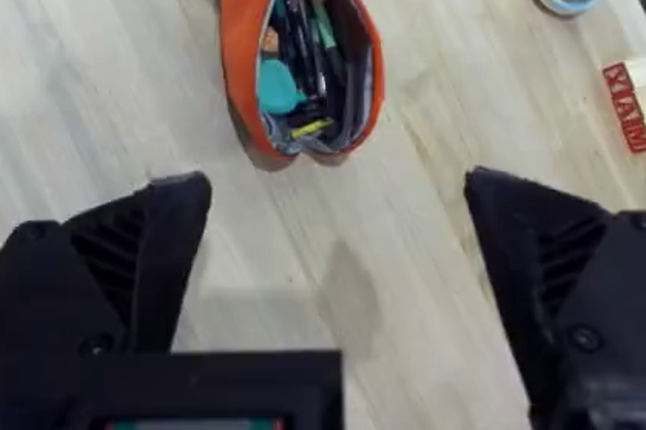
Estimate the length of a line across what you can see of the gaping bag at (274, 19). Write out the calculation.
Real size ≈ 10.7 cm
Opposite edges: (220, 26), (365, 9)
Size in pixels = √((365 − 220)² + (26 − 9)²) = 146 px
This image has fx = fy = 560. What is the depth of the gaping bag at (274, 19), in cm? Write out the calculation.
Distance from the camera = focal length × real size / size in pixels = 560 × 10.7 / 146 = 41.0 cm
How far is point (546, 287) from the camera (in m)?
0.13
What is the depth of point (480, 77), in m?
0.53
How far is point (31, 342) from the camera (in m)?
0.11
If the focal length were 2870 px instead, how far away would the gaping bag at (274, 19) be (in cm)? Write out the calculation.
Distance from the camera = focal length × real size / size in pixels = 2870 × 10.7 / 146 = 210.3 cm
